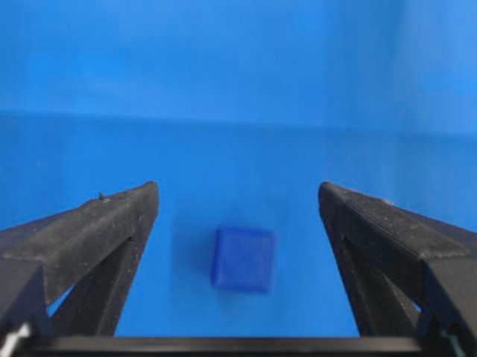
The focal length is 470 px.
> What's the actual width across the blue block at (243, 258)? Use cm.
4.4 centimetres wide.
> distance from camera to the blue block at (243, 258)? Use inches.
Maybe 12.2 inches.
